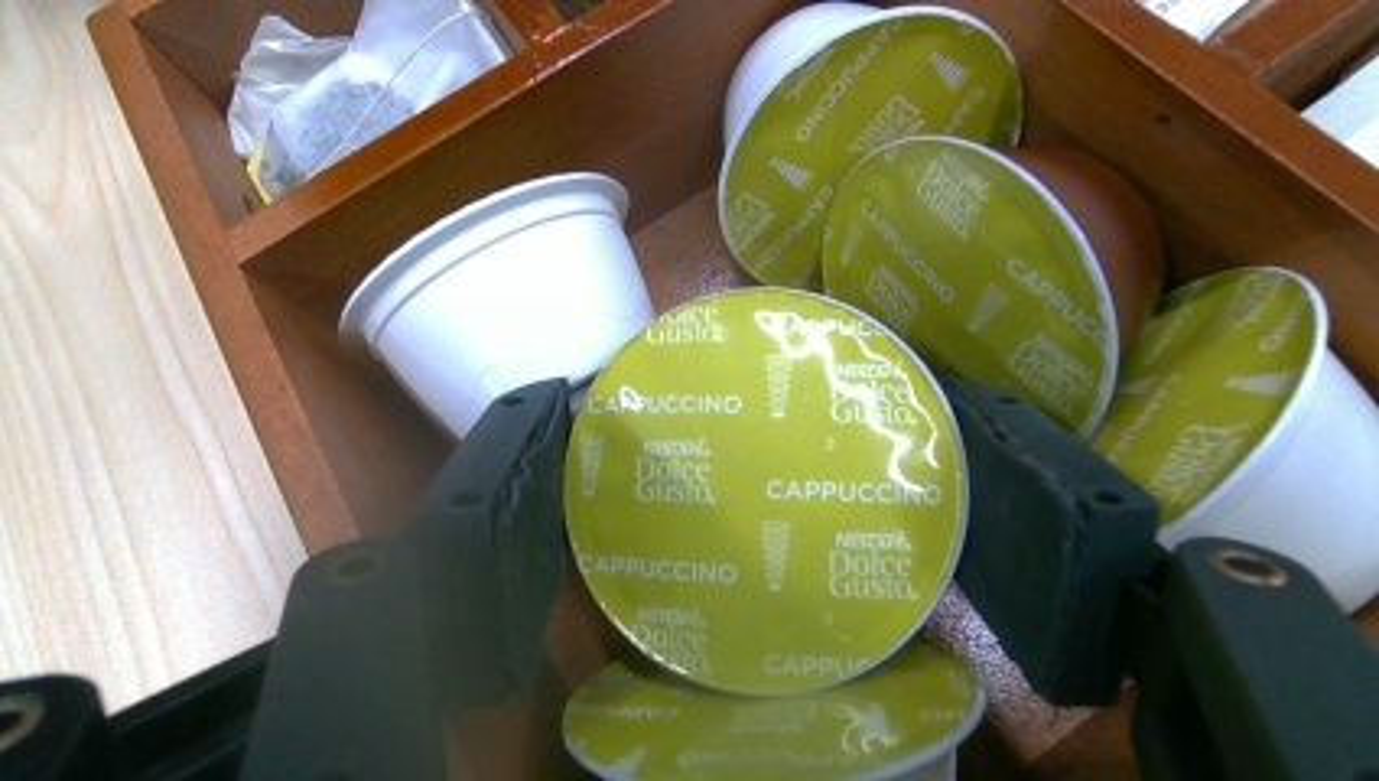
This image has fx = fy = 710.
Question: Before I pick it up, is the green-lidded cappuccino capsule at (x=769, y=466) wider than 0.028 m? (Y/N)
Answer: Y.

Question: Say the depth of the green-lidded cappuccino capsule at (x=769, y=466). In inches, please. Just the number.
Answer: 3

